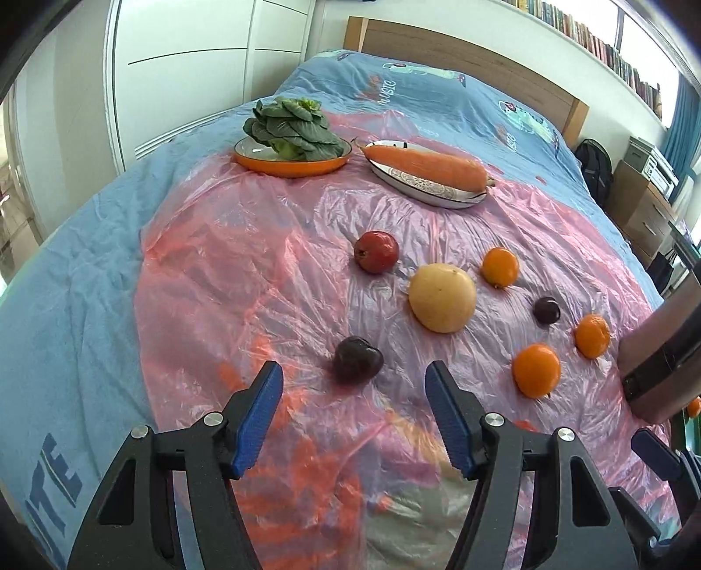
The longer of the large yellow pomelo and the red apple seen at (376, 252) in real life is the large yellow pomelo.
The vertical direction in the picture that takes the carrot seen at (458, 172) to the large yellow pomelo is down.
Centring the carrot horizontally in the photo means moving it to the left.
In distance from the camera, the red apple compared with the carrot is closer.
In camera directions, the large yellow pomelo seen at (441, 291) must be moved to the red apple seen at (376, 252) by 4 cm left, 3 cm up and 3 cm forward.
